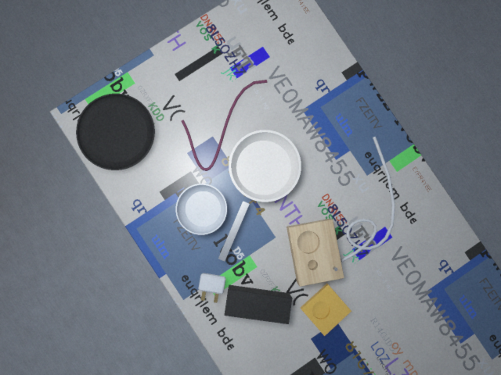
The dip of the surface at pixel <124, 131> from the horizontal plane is 0°.
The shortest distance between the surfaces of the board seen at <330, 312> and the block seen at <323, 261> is 1.1 cm.
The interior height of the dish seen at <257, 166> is 3.0 cm.
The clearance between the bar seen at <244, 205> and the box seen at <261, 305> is 4.4 cm.
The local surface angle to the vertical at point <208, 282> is 90°.
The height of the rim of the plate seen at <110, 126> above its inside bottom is 0.9 cm.
